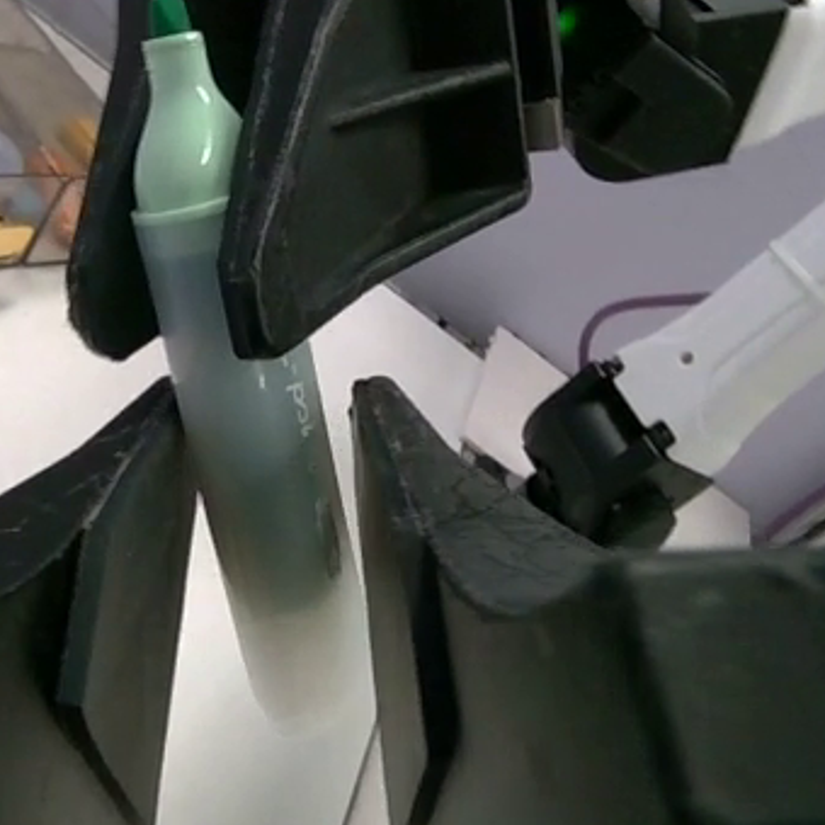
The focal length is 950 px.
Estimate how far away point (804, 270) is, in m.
0.447
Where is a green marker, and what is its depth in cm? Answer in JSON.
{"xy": [258, 437], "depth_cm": 12.2}
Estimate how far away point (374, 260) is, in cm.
13.6
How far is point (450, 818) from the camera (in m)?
0.072
